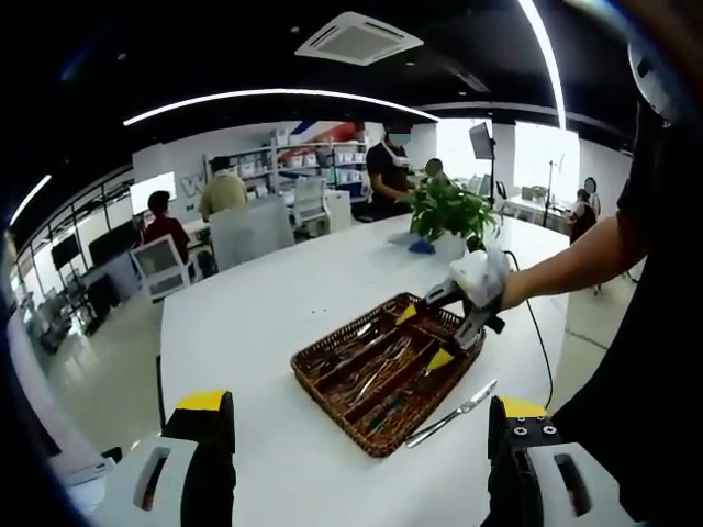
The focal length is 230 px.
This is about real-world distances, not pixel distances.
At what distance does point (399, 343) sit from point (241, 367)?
0.372 meters

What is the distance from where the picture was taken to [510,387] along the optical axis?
1.221 feet

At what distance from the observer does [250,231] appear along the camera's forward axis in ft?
3.572

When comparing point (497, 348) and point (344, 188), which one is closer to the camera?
point (497, 348)

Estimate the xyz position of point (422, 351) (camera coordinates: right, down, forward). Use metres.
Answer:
(0.111, 0.131, 0.429)

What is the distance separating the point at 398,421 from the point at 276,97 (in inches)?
197.83

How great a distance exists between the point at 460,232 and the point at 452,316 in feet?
1.376

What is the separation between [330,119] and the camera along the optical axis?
167.72 inches

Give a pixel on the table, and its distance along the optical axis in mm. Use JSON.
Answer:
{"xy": [330, 472], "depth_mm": 267}

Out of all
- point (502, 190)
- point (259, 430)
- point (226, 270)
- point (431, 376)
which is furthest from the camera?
point (502, 190)

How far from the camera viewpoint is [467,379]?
410 millimetres

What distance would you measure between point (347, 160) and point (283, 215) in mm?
4536

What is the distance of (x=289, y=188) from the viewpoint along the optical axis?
14.817 ft

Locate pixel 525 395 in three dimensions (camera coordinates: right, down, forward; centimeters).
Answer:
(32.2, 22.3, 34.4)

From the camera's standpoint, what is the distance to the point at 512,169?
147.99 inches

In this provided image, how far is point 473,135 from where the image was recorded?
5.670 ft

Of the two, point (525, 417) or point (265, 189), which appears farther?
point (265, 189)

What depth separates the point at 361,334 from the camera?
1.763ft
